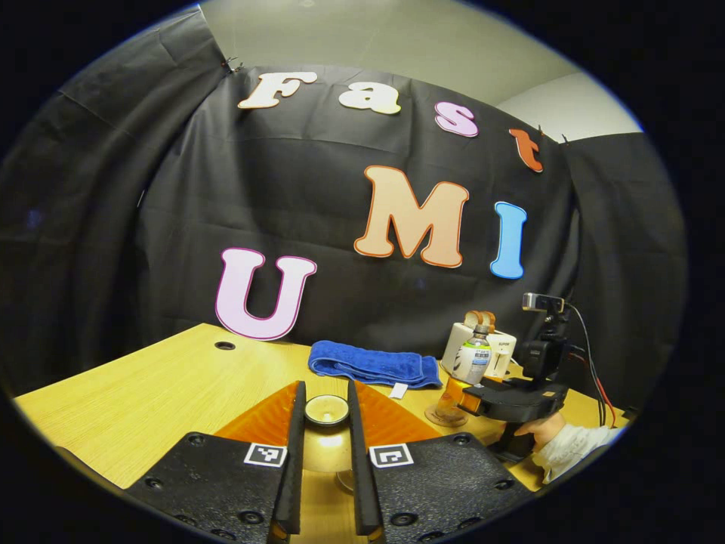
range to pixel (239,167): 71.6 cm
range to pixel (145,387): 22.5 cm
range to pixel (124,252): 45.9 cm
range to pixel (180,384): 28.5 cm
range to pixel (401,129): 73.6 cm
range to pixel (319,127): 72.8 cm
